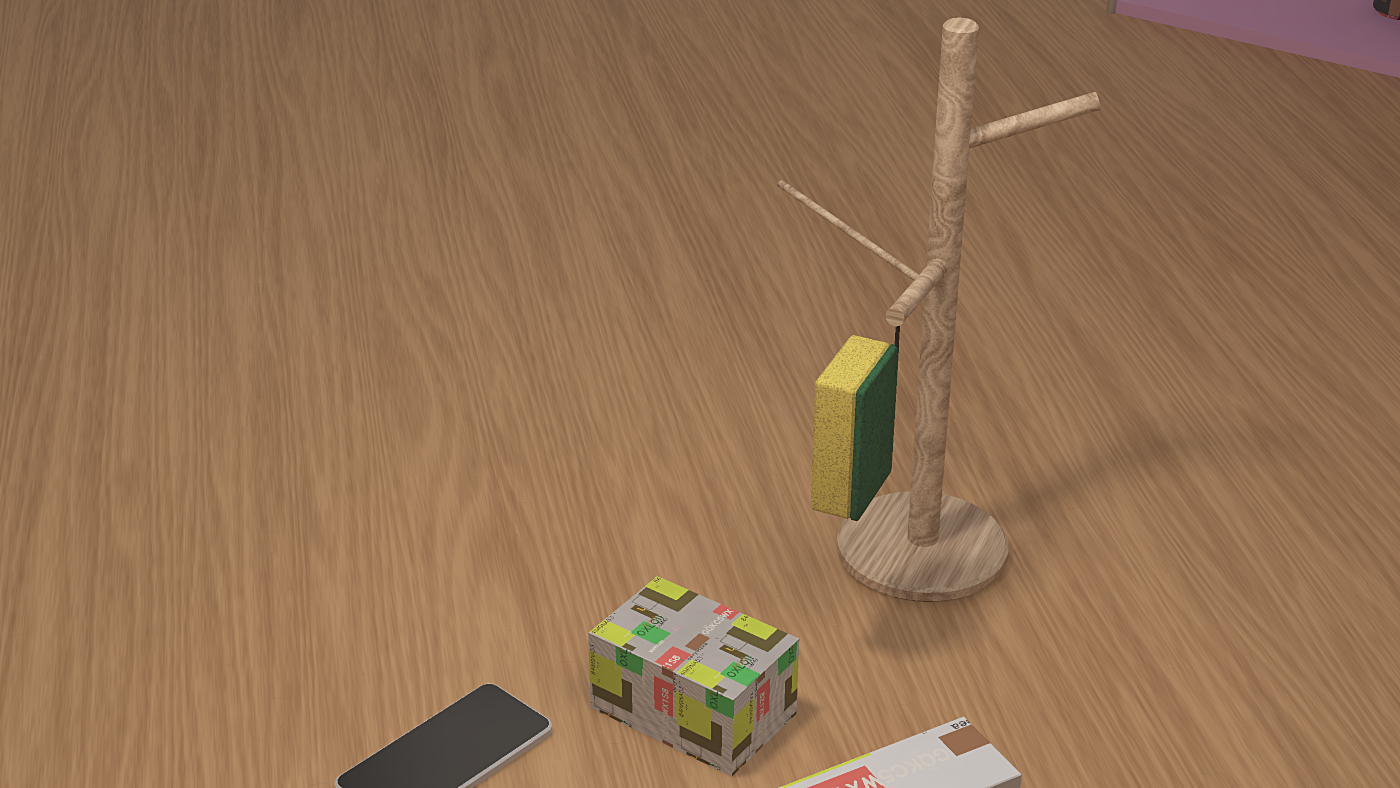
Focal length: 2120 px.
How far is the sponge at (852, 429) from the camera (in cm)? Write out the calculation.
True size: about 12.6 cm
Opposite edges: (848, 517), (858, 336)
Size in the image = sqrt((858 - 848)^2 + (517 - 336)^2) = 181 px
Depth = focal length * true size / size in the image = 2120 * 12.6 / 181 = 147.6 cm
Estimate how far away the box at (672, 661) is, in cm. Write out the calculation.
True size: about 15.1 cm
Opposite edges: (597, 625), (790, 719)
Size in the image = sqrt((790 - 597)^2 + (719 - 625)^2) = 215 px
Depth = focal length * true size / size in the image = 2120 * 15.1 / 215 = 148.9 cm
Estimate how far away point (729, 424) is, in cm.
183.5
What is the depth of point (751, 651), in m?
1.463
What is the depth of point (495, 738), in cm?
147.8
